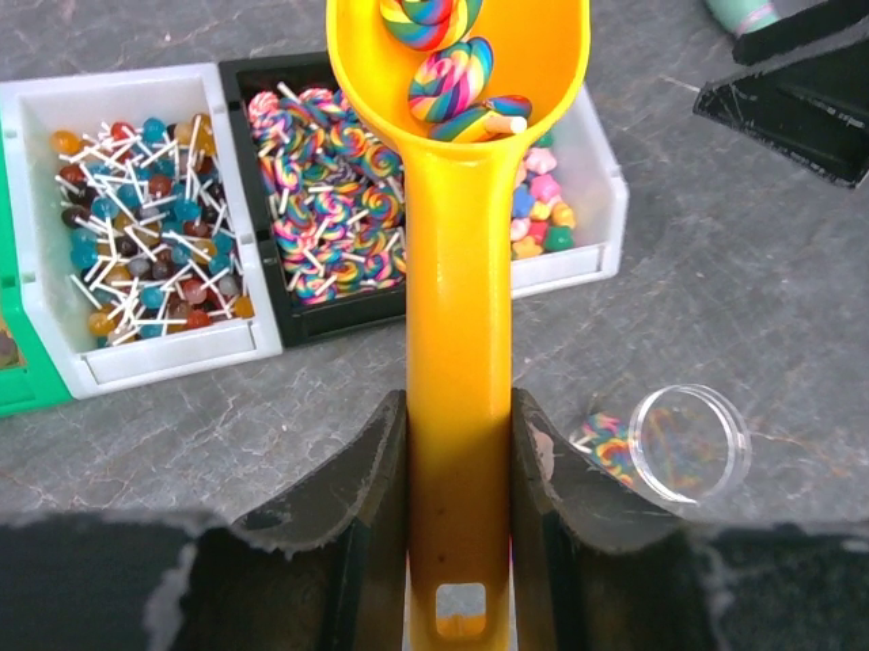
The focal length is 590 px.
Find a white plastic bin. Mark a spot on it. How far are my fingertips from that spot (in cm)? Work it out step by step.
Where the fingertips would meet: pixel (460, 400), depth ≈ 14.9 cm
White plastic bin: pixel (64, 102), depth ≈ 34.6 cm
Ahead = object depth - fingertip depth = 34.6 - 14.9 = 19.7 cm
Right of the fingertips ≈ -23.8 cm
Down from the fingertips ≈ -15.3 cm
Distance = sqrt(ahead^2 + right^2 + down^2) = sqrt(19.7^2 + (-23.8)^2 + (-15.3)^2) = 34.5 cm
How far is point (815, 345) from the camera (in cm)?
48.3
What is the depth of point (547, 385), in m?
0.43
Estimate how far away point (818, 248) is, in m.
0.51
